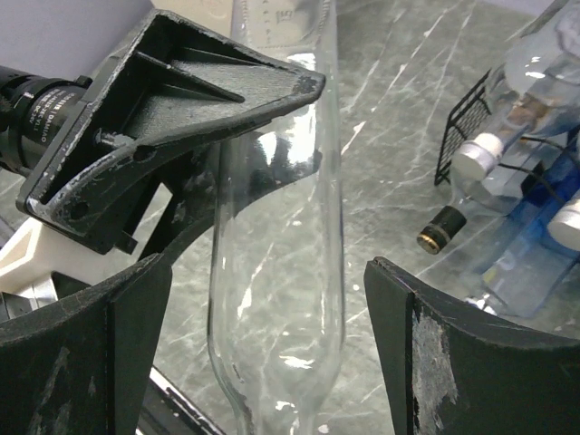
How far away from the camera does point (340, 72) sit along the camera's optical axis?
60.4 cm

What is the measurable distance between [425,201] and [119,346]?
455mm

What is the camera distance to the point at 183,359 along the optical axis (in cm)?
48.5

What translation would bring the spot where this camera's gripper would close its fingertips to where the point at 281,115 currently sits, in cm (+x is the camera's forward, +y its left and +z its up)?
(1.6, -0.5, 6.1)

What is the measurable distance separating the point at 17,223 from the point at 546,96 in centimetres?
72.7

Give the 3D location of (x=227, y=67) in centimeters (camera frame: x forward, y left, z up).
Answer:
(17.3, 2.8, 6.6)

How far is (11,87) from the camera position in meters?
0.193

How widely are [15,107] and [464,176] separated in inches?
12.98

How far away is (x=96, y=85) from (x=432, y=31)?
0.577 meters

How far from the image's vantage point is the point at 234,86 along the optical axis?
168 mm

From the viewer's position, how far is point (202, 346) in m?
0.487

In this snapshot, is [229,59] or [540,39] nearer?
[229,59]

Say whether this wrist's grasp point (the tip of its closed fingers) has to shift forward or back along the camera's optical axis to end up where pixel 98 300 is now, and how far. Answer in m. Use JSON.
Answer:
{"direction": "back", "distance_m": 0.053}

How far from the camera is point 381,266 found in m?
0.128

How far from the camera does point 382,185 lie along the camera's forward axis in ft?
1.705

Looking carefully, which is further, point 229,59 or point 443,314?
point 229,59

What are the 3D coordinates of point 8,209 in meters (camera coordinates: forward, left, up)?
(0.637, 0.466, 0.013)

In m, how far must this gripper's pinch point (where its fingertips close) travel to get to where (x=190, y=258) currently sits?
0.408

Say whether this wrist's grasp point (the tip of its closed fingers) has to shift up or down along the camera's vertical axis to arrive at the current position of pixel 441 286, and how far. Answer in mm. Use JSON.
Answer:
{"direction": "down", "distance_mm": 62}

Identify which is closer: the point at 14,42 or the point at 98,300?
the point at 98,300

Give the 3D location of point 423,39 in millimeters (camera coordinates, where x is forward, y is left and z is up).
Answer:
(596, -202, 270)

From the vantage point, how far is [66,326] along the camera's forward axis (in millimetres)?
80

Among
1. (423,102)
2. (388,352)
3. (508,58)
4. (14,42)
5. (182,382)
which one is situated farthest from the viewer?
(14,42)

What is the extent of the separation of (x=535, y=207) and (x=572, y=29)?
177 mm

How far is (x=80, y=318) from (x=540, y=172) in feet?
1.529

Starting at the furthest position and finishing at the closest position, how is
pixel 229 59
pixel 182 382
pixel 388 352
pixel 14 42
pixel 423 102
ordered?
pixel 14 42
pixel 423 102
pixel 182 382
pixel 229 59
pixel 388 352

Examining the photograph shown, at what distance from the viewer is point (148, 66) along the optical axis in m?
0.164
